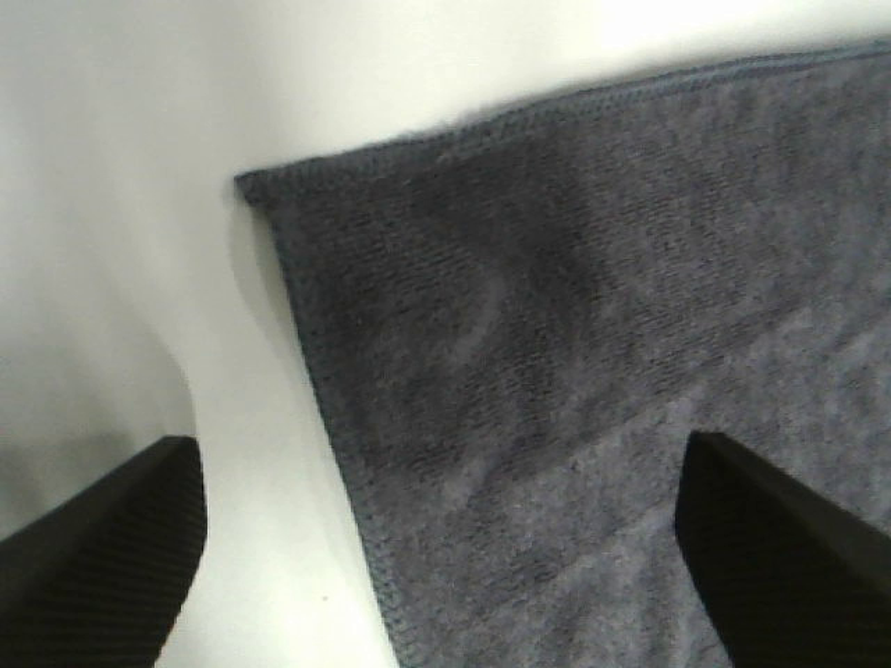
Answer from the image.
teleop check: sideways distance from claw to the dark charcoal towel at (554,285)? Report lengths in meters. It's 0.027 m to the right.
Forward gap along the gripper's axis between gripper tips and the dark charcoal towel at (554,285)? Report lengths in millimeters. 51 mm forward.
